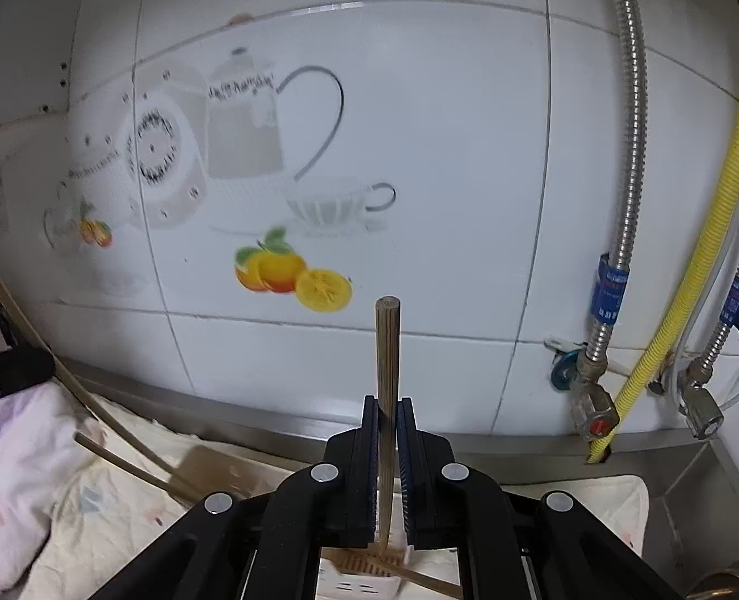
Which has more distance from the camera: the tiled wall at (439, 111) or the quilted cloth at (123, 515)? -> the quilted cloth
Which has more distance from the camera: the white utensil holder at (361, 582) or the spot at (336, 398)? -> the spot at (336, 398)
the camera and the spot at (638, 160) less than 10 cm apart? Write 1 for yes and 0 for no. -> 0
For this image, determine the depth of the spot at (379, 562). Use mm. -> ~192 mm
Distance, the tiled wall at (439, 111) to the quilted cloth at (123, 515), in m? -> ~0.542 m
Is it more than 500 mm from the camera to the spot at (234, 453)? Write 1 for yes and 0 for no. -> 0
